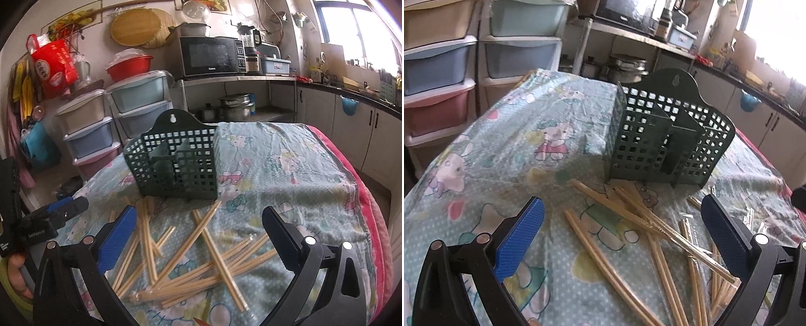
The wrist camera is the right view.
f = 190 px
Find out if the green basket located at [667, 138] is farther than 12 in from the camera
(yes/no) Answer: no
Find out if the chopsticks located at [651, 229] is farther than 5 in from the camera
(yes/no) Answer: yes
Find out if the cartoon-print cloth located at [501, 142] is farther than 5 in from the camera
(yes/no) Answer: yes
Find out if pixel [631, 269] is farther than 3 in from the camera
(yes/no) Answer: yes
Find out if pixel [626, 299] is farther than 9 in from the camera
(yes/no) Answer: no
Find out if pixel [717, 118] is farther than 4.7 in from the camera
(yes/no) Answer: yes
